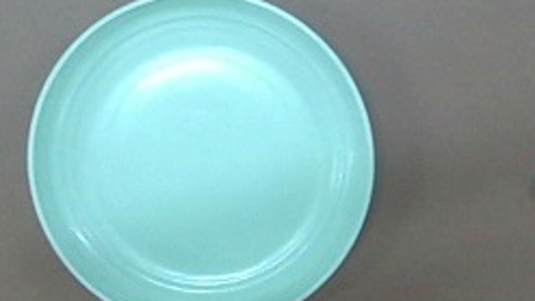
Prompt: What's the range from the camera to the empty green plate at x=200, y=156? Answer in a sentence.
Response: I'd estimate 49.8cm.

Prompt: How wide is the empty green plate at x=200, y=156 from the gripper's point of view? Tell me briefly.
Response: About 19.8cm, judging by the image.

